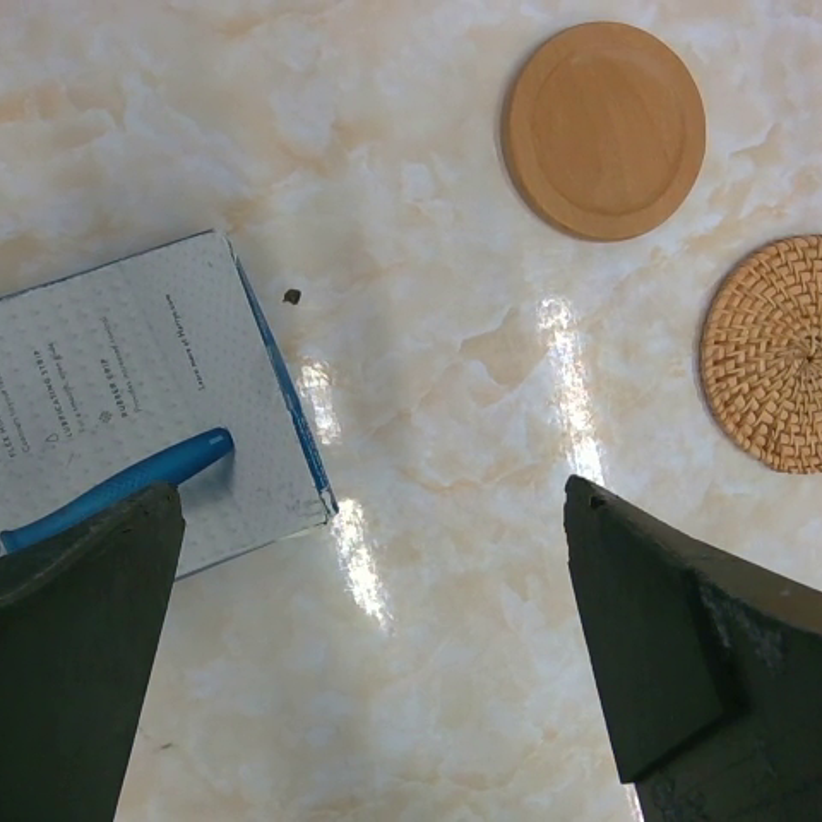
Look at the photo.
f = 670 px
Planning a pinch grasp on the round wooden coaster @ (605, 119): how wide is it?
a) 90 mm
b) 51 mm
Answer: a) 90 mm
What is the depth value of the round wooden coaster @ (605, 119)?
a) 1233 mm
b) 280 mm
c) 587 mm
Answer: b) 280 mm
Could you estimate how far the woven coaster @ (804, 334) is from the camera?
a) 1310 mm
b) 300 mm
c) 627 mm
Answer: b) 300 mm
